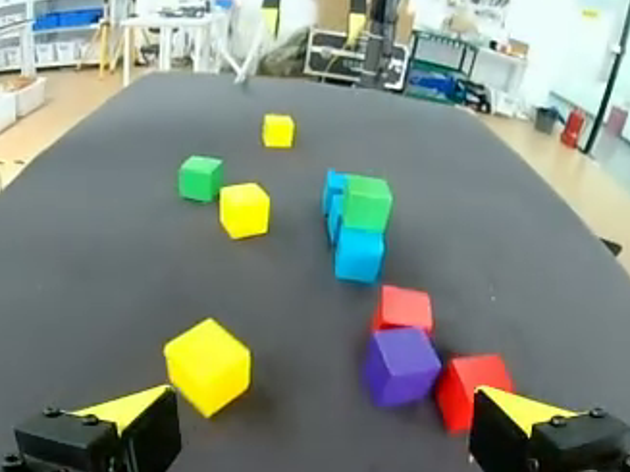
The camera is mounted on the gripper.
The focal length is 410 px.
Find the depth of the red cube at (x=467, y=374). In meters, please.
0.198
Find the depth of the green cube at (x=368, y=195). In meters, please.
0.278
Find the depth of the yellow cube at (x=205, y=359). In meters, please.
0.178
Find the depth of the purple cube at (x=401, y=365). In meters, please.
0.198
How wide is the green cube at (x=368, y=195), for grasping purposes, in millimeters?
32
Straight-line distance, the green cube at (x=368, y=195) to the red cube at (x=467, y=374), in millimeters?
138
